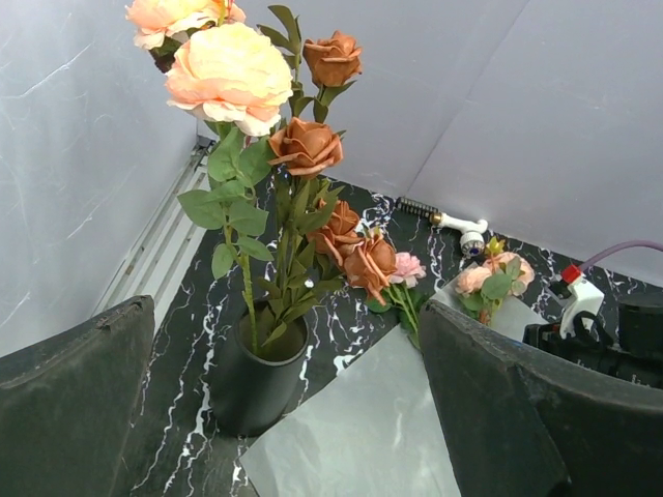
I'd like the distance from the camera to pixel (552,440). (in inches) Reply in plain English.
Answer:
Around 3.0 inches.
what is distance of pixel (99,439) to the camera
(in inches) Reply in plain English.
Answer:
It's 4.1 inches away.
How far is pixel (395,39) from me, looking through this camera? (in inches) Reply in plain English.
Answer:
24.7 inches.
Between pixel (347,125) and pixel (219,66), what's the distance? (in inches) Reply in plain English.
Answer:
About 19.9 inches, straight-line.
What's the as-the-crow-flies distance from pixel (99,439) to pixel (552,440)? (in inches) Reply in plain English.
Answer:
I get 3.8 inches.
